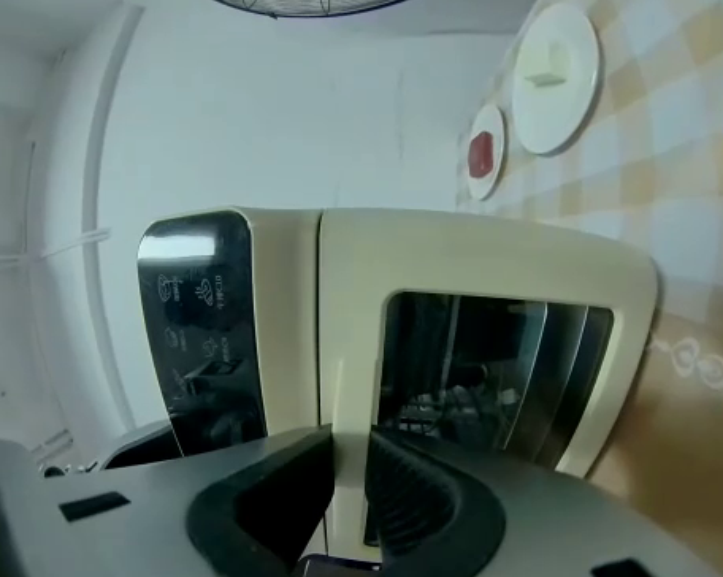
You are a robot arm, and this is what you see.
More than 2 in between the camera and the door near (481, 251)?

Yes

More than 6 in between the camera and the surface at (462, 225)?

No

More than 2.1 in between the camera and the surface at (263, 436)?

Yes

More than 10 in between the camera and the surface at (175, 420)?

No

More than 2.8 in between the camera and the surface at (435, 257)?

Yes

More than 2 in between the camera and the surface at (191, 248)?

Yes

